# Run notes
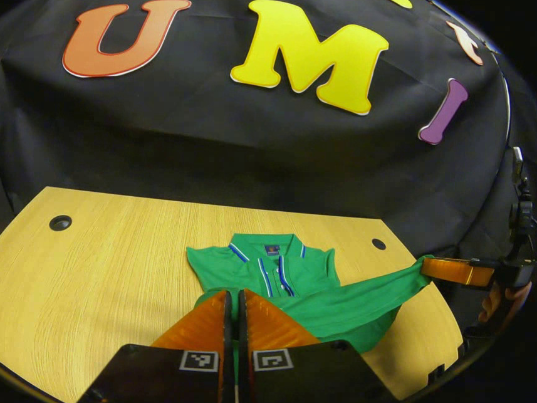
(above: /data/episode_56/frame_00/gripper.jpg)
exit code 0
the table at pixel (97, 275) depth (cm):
20.9
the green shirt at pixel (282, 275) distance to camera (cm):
34.1
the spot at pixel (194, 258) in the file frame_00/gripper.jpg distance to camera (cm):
32.7
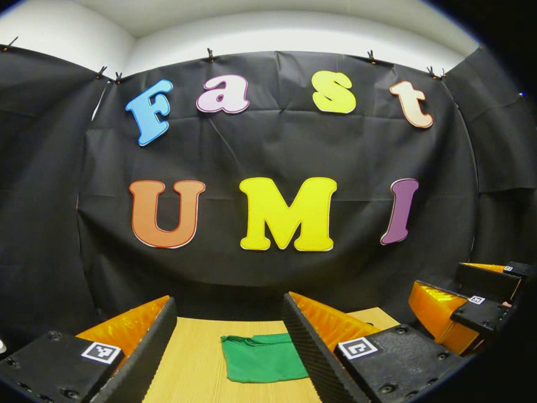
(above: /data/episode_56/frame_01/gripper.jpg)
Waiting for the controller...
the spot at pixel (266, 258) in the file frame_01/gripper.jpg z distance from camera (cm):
64.7
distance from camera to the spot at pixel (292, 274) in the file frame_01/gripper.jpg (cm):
65.0
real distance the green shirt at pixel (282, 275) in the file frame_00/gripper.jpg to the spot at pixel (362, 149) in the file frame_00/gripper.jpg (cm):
38.0
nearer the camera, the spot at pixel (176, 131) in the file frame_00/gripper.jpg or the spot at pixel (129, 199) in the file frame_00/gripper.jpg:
spot at pixel (176, 131) in the file frame_00/gripper.jpg
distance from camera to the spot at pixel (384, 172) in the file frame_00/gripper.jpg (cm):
51.4
